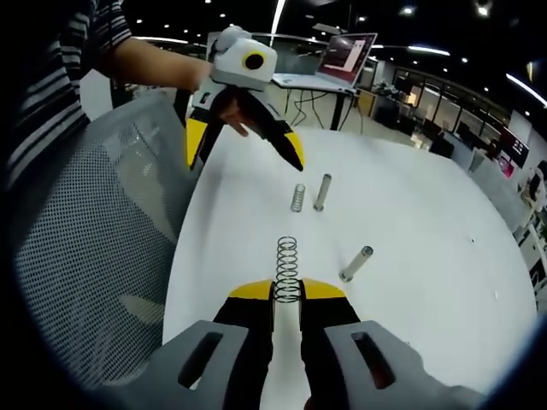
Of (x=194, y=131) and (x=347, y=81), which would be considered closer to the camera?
(x=194, y=131)

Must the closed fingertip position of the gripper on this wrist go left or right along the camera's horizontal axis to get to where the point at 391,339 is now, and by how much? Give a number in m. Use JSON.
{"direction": "right", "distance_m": 0.035}

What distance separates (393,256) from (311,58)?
5.88m

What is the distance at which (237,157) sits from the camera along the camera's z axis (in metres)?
0.36

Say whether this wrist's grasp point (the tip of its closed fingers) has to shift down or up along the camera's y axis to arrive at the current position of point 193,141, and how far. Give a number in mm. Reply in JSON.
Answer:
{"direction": "up", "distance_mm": 120}

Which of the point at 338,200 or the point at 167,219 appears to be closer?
the point at 167,219

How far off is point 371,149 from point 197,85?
50.0 cm

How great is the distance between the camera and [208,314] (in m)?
0.14

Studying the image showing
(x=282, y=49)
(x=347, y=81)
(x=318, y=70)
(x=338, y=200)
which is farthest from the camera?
(x=282, y=49)

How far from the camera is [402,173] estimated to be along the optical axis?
1.342 feet

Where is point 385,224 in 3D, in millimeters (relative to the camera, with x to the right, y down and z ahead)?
(173, 35, 261)

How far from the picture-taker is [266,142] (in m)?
0.43

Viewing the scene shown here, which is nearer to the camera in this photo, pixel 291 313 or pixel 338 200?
pixel 291 313

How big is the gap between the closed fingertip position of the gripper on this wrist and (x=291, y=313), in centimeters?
5.7

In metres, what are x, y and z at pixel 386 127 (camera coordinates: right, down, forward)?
(2.925, -2.076, 4.085)

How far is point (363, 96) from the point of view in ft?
13.31

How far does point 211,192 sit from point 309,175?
0.590ft

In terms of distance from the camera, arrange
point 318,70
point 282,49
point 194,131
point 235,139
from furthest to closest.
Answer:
1. point 282,49
2. point 318,70
3. point 235,139
4. point 194,131

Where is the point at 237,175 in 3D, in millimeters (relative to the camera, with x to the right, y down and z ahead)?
(-77, -49, 315)

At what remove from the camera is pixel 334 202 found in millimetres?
288

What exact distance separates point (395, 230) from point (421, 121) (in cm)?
585.6

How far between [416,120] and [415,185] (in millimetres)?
5491

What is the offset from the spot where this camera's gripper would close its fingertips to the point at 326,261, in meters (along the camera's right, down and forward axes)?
(0.051, 0.009, 0.079)

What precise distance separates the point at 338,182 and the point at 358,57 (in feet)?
1.59

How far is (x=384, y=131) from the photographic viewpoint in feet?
12.30

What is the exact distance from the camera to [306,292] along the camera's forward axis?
0.294 feet

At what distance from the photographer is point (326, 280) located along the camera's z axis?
0.19m
